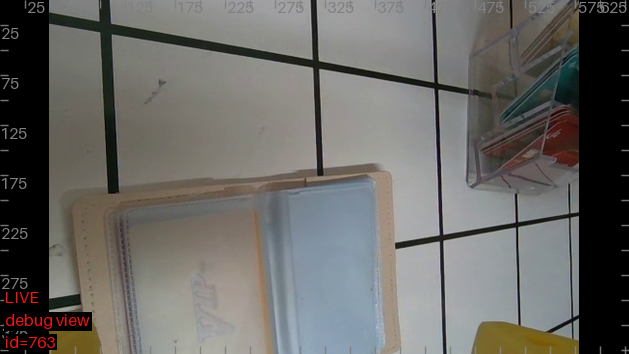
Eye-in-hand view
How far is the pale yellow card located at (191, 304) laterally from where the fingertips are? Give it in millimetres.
left by 38 millimetres
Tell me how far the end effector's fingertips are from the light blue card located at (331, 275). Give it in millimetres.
100 millimetres
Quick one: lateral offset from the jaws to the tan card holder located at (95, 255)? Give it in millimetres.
left by 69 millimetres
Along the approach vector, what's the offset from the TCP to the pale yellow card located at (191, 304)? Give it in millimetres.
50 millimetres
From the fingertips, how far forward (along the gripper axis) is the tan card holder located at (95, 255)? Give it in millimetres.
45 millimetres
